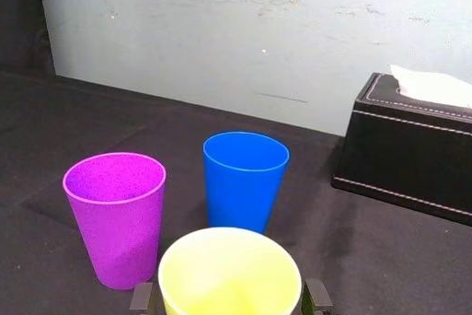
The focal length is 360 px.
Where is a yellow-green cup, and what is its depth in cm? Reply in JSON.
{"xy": [229, 297], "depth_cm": 20.0}
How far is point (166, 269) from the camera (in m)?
0.170
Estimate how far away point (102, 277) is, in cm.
25.3
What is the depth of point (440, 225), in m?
0.339
